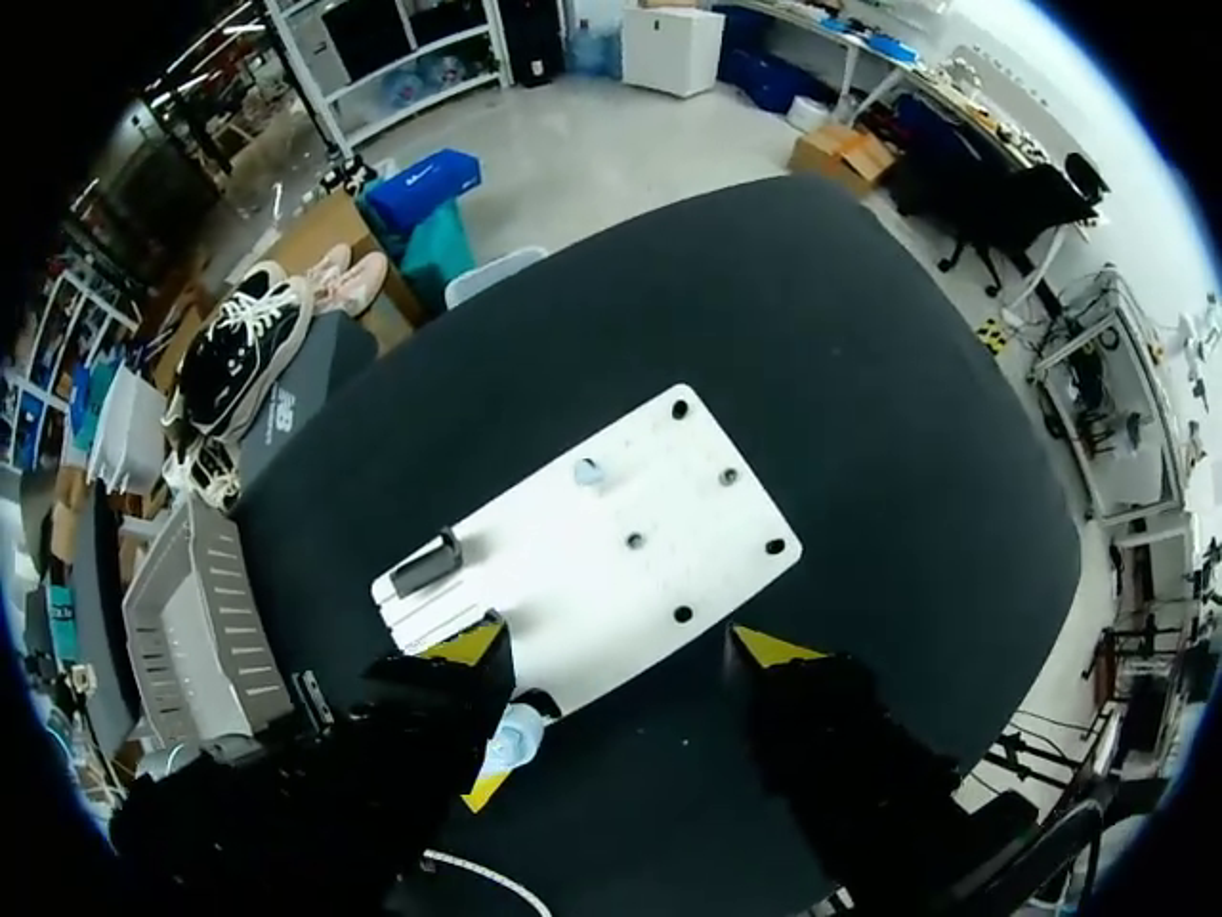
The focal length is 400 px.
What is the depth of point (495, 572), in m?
0.273
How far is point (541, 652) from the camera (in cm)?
26.0
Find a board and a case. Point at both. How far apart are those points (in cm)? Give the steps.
Board: at (611, 554), depth ~ 27.4 cm
Case: at (512, 734), depth ~ 14.1 cm
Difference across the image ~ 6.8 cm
Depth difference = 27.4 - 14.1 = 13.3 cm
Distance = sqrt(difference across the image**2 + depth difference**2) = sqrt(6.8**2 + 13.3**2) = 14.9 cm
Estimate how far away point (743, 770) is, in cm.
24.2
